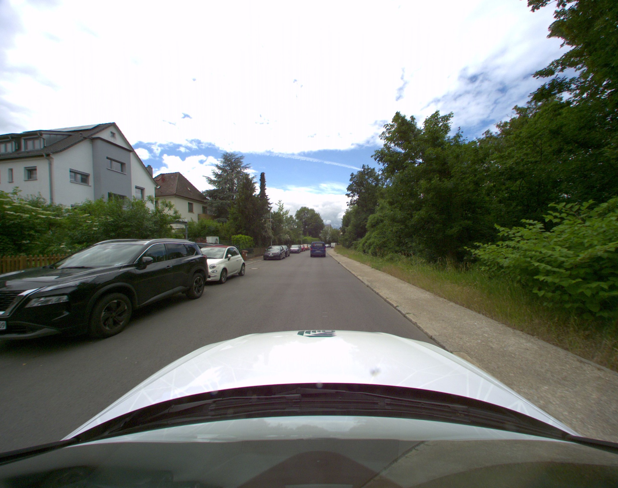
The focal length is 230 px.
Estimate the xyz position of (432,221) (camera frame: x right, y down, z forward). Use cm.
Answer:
(651, -116, 1268)

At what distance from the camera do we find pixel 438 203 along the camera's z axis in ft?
44.3

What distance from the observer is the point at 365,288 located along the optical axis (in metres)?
8.04

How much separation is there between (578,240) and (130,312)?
24.9 feet

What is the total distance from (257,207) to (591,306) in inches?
992

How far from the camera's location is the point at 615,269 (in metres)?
3.08

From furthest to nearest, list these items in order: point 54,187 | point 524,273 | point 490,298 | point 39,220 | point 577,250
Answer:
point 54,187 → point 39,220 → point 490,298 → point 524,273 → point 577,250

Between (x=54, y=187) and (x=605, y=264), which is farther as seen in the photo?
(x=54, y=187)

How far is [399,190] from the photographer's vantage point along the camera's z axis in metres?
13.7

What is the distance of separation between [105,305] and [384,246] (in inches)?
934

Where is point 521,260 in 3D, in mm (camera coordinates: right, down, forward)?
(3492, 291, 3878)

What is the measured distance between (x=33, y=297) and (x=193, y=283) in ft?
10.9

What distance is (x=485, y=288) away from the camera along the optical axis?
513cm

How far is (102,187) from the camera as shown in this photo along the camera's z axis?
19677 mm

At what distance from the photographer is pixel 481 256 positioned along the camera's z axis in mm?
5013

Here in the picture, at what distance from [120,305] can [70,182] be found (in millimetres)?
21695

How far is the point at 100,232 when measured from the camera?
7584mm

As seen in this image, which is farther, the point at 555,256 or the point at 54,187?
the point at 54,187

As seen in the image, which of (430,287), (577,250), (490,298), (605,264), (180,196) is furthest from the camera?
(180,196)

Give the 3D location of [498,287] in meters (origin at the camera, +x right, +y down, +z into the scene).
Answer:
(3.83, 0.91, 4.77)

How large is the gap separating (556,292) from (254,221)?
84.2ft

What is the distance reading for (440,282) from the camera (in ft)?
23.1

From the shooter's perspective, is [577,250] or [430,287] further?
[430,287]
